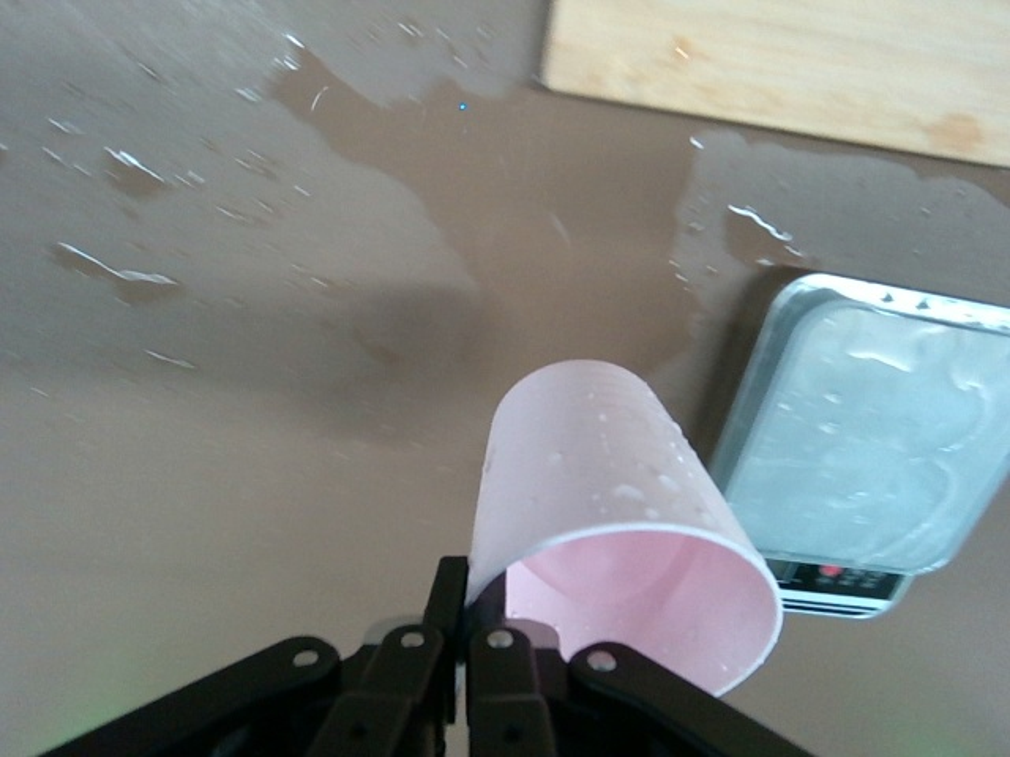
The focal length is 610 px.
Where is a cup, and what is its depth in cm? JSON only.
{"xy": [616, 551], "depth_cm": 19.0}
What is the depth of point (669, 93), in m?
0.25
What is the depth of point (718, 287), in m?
0.30
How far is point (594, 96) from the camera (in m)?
0.25
